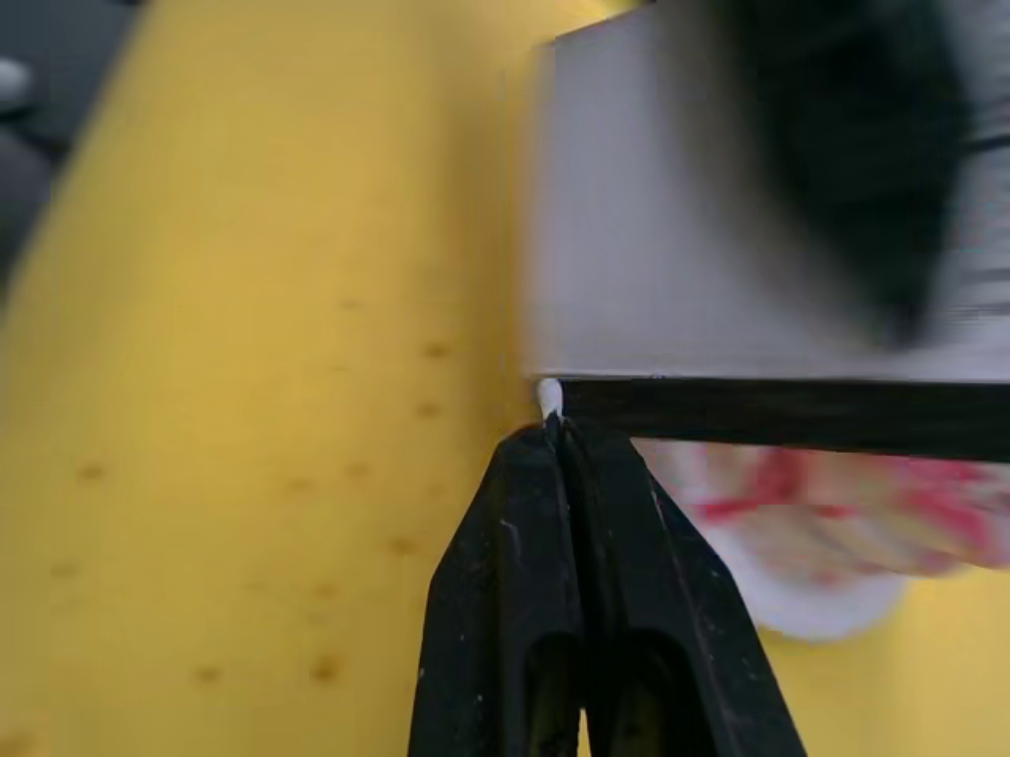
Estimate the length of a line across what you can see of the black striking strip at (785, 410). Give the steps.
Physical size ≈ 1.0 cm
Edges: (785, 445), (786, 380)
Size in the image = √((786 - 785)² + (445 - 380)²) = 65 px
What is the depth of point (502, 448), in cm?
8.7
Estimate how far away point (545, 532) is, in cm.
6.8
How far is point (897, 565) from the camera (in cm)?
15.1
